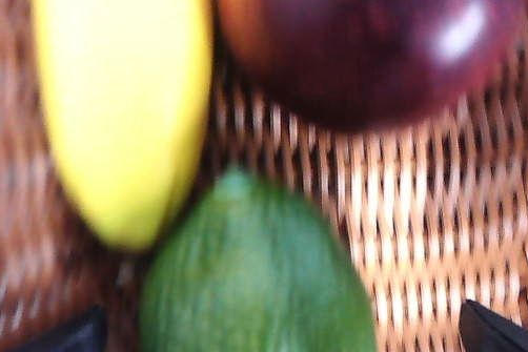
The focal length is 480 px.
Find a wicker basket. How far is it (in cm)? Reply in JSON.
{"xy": [446, 222], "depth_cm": 16.3}
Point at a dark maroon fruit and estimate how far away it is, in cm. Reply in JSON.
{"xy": [372, 22], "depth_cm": 9.0}
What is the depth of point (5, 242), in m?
0.106
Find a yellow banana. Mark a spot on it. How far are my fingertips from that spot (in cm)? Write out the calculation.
Where the fingertips would meet: pixel (289, 315), depth: about 12.3 cm
Yellow banana: pixel (121, 86), depth: about 10.2 cm
Forward = object depth - fingertip depth = 10.2 - 12.3 = -2.1 cm
Right of the fingertips: about -3.6 cm
Down from the fingertips: about -5.4 cm
Distance = sqrt(forward^2 + right^2 + down^2) = sqrt((-2.1)^2 + (-3.6)^2 + (-5.4)^2) = 6.8 cm
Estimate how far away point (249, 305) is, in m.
0.100
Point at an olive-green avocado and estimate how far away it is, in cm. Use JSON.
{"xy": [258, 316], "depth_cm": 10.0}
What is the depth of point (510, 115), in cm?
15.4
